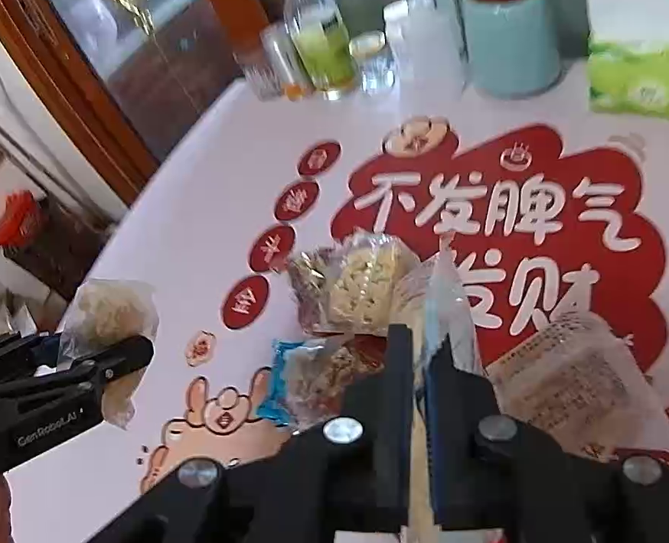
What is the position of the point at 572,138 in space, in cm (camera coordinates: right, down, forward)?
(24.1, -13.3, 42.0)

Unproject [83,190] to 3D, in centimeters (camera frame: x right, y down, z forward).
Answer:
(-90.1, -25.2, 147.8)

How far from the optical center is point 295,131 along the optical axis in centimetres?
60.8

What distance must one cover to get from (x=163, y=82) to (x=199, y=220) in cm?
107.2

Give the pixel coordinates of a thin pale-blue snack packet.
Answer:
(452, 323)

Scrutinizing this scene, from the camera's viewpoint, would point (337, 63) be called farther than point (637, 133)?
Yes

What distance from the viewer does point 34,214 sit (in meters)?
1.224

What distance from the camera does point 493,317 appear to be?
1.165 feet

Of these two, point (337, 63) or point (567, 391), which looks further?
point (337, 63)

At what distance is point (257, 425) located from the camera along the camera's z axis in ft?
1.265

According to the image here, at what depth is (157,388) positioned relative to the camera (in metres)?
0.454

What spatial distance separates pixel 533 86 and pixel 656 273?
0.270 metres

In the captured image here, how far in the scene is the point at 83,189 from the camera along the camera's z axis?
4.834 feet

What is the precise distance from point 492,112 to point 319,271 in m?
0.271

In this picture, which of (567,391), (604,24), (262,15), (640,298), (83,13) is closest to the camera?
(567,391)

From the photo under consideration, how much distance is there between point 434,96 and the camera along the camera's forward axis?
541mm

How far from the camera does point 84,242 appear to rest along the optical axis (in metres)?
1.407

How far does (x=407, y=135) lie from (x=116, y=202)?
126.0 cm
